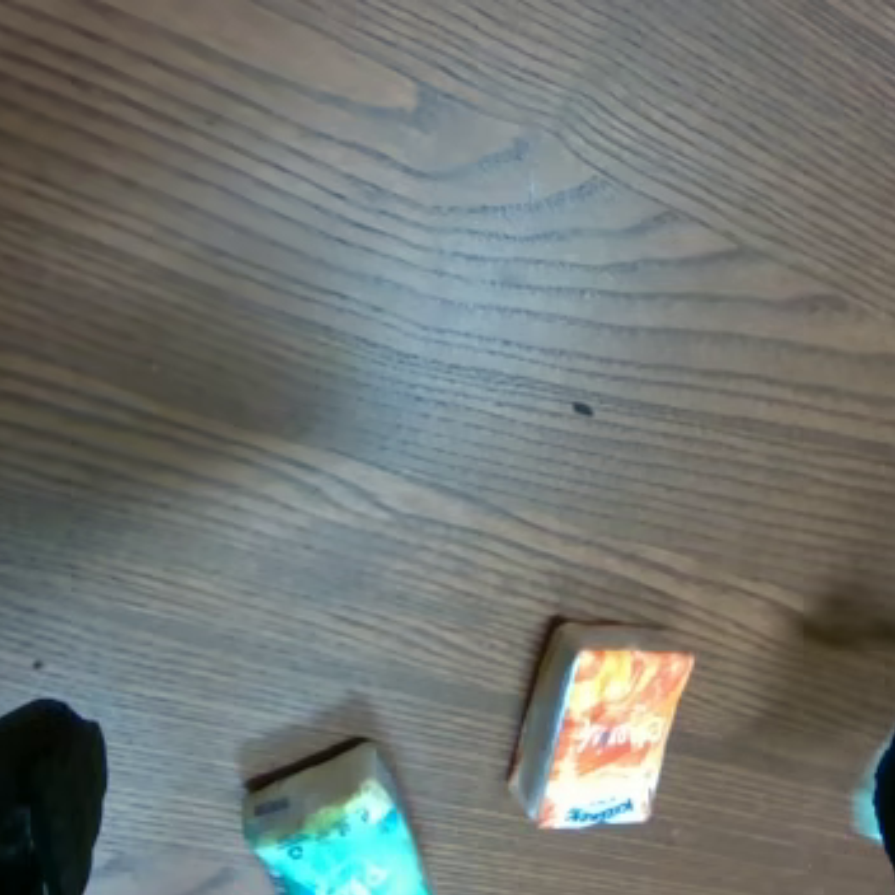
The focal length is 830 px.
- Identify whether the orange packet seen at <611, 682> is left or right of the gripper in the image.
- Right for the orange packet seen at <611, 682>.
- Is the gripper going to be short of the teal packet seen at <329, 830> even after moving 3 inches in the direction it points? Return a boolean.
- true
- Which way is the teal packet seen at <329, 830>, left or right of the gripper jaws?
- Hmm, left.
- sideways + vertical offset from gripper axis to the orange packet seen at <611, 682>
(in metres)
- Go 0.048 metres to the right and 0.135 metres down.
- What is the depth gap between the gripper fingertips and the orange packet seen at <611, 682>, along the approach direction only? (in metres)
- Approx. 0.166 metres.
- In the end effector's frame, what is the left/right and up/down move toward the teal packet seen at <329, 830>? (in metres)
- The in-plane displacement from the gripper axis to the teal packet seen at <329, 830> amounts to 0.051 metres to the left and 0.163 metres down.
